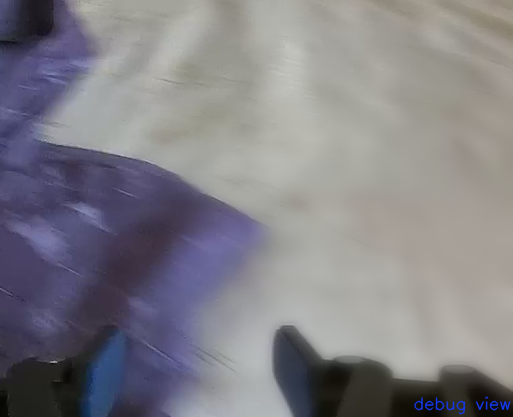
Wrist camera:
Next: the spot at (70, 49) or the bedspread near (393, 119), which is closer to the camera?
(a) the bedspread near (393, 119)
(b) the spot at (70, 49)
a

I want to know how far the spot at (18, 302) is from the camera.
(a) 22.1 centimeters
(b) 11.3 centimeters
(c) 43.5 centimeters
a

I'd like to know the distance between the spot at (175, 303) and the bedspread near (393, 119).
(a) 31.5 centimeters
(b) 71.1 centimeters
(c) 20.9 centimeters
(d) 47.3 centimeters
c

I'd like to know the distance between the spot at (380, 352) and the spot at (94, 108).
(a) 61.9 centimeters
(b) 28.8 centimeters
b

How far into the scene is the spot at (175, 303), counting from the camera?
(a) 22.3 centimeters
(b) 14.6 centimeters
a

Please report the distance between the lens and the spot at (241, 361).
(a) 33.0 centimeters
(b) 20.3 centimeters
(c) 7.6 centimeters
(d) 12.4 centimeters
b

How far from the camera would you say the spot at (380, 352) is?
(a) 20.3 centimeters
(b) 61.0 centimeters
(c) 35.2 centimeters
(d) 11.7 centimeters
a

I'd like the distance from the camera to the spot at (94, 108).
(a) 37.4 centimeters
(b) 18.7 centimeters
a

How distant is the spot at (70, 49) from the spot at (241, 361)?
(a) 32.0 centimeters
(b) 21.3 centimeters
a

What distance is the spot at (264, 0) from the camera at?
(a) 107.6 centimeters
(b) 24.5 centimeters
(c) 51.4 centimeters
c

